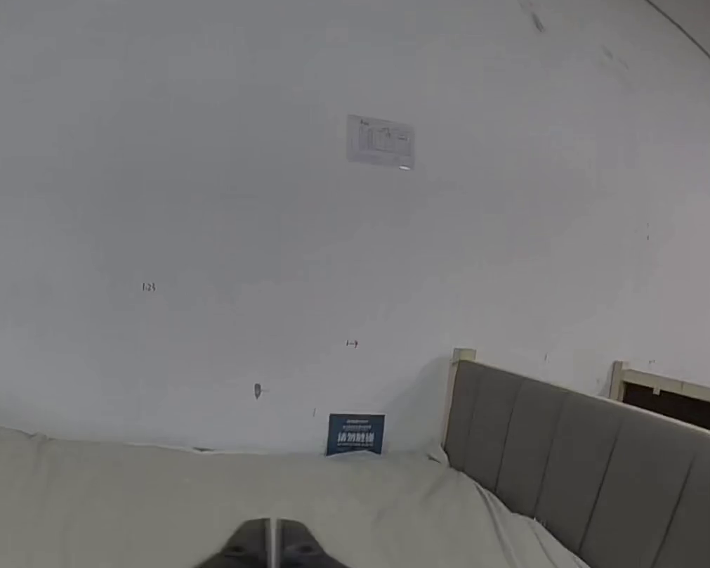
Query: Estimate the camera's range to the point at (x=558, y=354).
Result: approx. 53.8 in
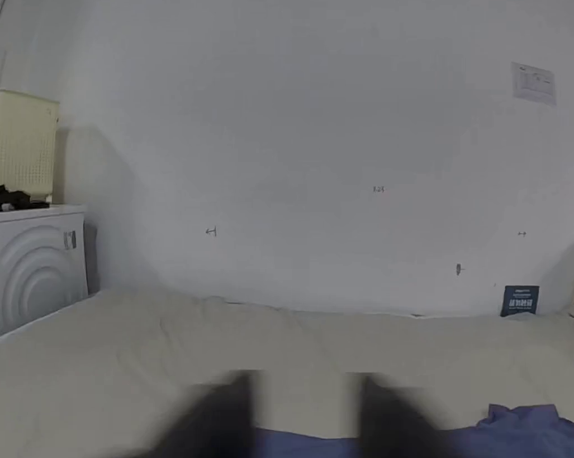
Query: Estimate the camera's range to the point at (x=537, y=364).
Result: approx. 24.2 in
